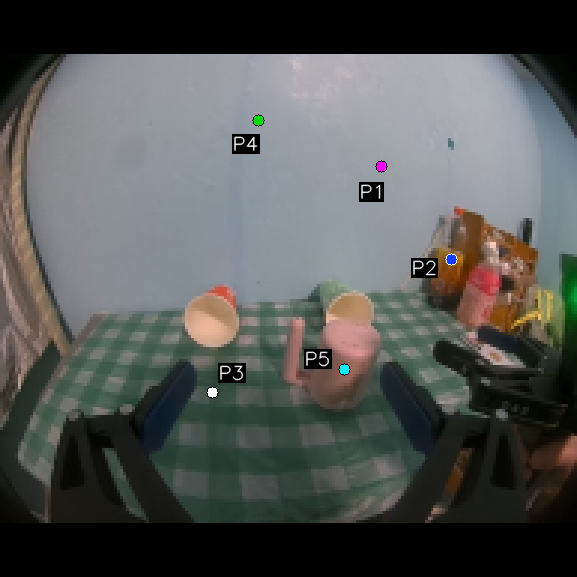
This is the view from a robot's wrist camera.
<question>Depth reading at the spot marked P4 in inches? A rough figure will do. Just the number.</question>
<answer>12</answer>
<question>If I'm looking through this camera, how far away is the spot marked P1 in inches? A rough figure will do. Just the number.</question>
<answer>16</answer>
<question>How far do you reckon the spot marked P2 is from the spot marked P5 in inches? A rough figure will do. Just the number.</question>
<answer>19</answer>
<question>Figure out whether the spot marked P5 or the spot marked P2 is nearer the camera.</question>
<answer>spot marked P5</answer>
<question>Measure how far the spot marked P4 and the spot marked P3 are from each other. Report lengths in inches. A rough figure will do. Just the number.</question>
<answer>18</answer>
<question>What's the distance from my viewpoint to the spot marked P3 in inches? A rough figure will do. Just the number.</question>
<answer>10</answer>
